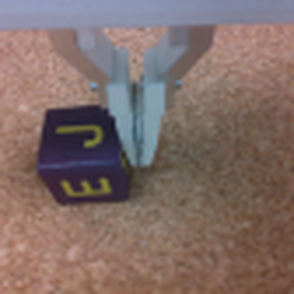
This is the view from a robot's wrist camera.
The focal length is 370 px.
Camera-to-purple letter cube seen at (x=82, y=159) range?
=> around 14.9 centimetres
